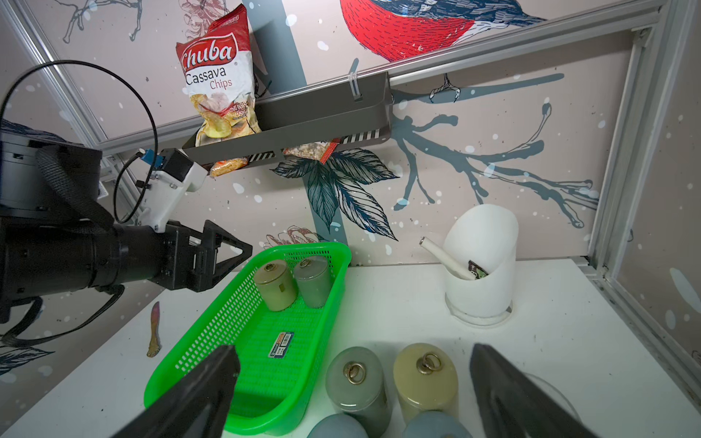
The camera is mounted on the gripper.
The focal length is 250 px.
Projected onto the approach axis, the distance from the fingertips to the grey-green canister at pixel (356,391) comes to 121 mm.
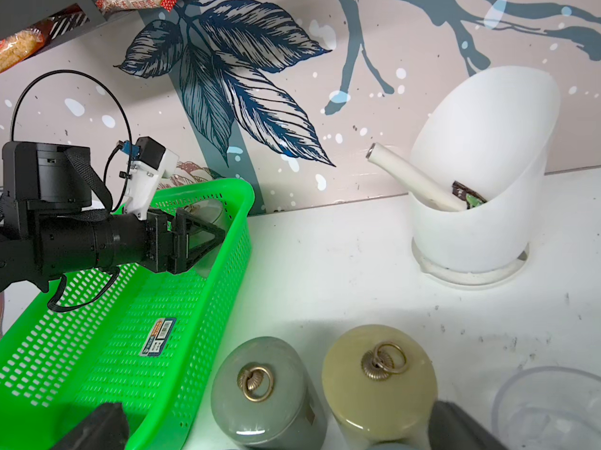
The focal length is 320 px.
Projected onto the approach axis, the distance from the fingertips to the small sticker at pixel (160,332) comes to 273 mm.
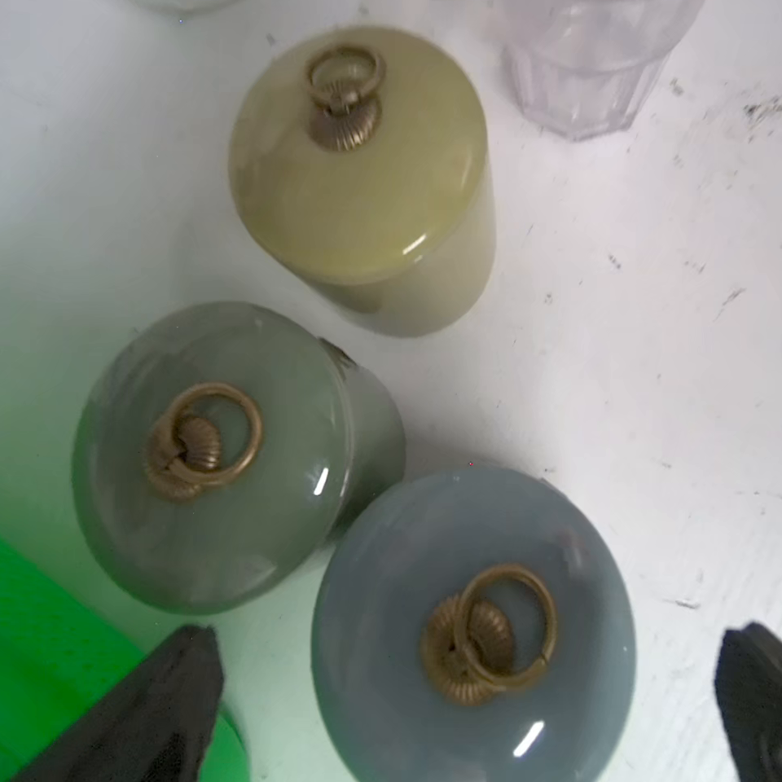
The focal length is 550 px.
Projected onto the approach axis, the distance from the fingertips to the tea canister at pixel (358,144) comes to 96 mm.
